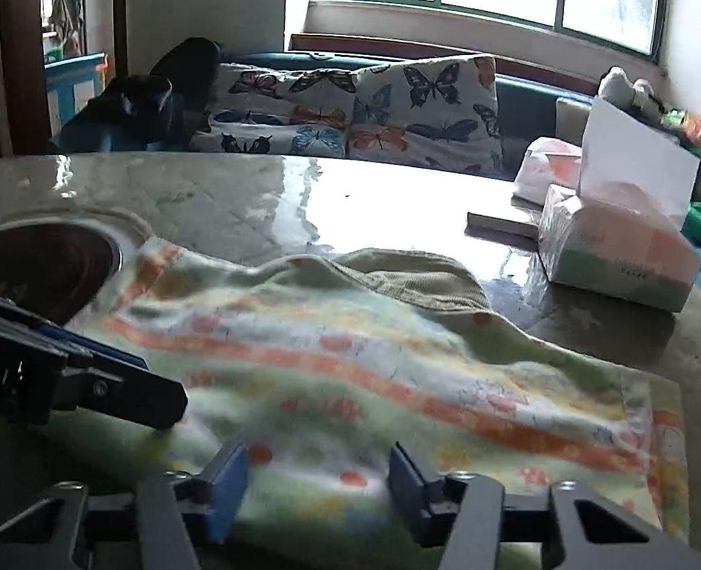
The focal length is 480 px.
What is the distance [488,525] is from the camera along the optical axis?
73mm

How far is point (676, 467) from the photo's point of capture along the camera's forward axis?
0.625 ft

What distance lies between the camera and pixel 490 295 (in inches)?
13.20

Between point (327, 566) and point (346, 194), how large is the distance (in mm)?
428

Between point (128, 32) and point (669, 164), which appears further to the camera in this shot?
point (128, 32)

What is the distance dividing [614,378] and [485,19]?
104.02 inches

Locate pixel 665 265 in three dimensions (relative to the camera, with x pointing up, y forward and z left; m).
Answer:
(0.021, 0.305, -0.237)

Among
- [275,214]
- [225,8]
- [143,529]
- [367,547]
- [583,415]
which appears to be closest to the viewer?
[143,529]

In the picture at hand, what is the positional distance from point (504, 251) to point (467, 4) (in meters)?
2.60

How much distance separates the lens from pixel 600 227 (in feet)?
1.04

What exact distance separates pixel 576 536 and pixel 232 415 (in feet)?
0.49

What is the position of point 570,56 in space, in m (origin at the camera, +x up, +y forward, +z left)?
(1.318, 2.306, -1.249)

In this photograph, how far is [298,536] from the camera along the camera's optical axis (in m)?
0.14

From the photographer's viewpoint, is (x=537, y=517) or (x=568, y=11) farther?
(x=568, y=11)

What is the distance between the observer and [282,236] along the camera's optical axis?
0.42 metres

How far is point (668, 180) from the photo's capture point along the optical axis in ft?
1.09

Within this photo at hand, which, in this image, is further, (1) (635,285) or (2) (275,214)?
(2) (275,214)

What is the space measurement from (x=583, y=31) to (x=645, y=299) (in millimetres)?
2799

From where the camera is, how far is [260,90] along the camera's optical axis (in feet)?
5.60

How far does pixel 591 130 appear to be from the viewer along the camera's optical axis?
0.33 m

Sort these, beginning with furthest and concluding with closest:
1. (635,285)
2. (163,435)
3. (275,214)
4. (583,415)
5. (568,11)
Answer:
(568,11), (275,214), (635,285), (583,415), (163,435)

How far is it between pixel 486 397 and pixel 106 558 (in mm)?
166

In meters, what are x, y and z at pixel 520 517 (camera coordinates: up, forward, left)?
(-0.044, 0.082, -0.034)
